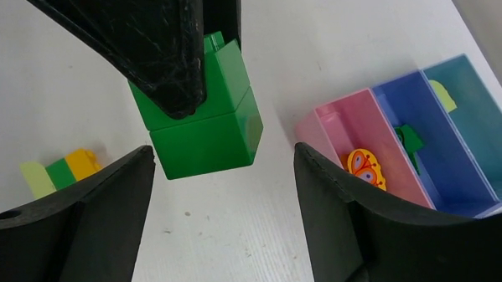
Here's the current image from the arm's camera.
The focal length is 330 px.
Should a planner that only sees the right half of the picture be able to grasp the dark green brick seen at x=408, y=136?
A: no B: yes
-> B: yes
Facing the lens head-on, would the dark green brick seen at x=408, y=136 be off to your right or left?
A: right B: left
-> B: left
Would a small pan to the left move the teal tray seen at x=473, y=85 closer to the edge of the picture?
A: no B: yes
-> B: yes
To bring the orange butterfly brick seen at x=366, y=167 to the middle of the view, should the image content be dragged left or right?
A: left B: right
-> A: left
